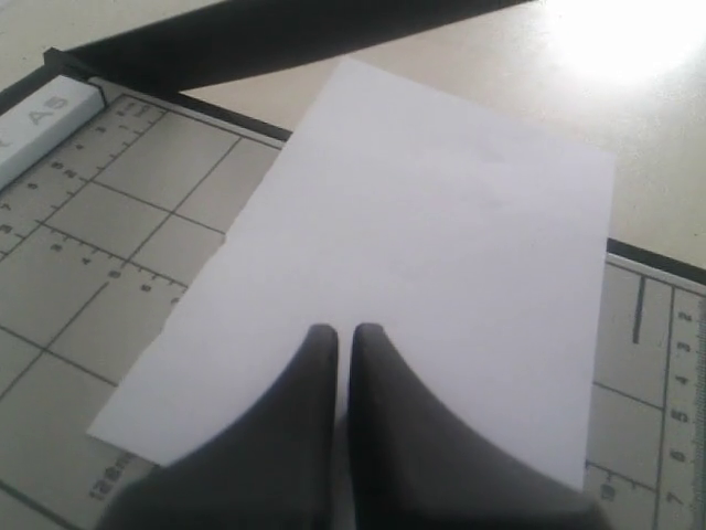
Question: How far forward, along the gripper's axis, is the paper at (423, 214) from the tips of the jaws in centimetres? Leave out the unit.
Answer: 6

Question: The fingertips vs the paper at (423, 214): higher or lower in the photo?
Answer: lower

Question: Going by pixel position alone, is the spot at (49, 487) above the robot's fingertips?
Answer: no

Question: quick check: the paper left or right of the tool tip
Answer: right

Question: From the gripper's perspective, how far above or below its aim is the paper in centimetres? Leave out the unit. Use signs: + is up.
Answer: +2

